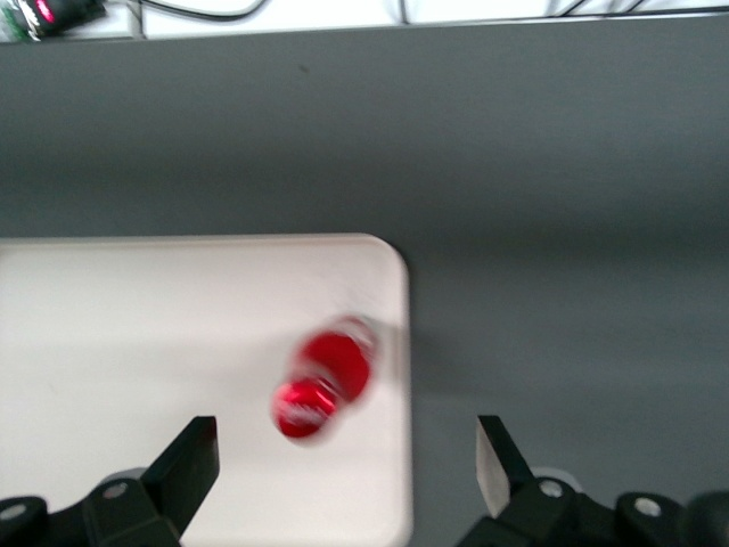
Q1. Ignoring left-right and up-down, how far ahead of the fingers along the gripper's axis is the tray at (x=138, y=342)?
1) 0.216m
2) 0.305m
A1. 1)

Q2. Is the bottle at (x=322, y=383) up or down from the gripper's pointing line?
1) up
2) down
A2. 2)

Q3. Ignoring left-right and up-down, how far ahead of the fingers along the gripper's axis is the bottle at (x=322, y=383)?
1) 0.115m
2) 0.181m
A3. 1)

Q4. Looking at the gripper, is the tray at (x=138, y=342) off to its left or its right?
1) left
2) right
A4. 1)

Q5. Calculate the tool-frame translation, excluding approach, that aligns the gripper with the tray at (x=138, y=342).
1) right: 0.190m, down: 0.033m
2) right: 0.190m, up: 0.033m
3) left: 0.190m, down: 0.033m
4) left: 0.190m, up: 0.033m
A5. 3)

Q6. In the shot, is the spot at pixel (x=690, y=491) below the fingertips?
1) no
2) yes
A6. 2)

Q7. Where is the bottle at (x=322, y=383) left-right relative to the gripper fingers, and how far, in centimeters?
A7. Left: 2.0cm

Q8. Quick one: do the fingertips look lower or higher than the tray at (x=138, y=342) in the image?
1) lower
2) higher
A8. 1)

